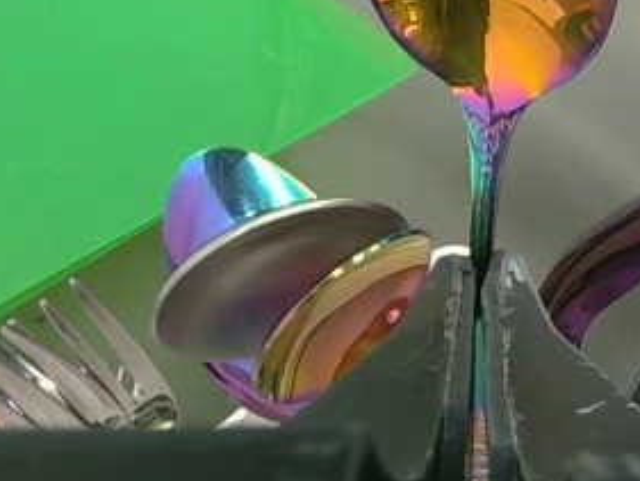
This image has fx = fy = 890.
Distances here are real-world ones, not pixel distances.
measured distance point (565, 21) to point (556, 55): 0.005 m
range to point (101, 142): 0.286 m
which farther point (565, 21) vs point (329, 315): point (329, 315)
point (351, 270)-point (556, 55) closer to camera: point (556, 55)
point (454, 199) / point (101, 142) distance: 0.153 m
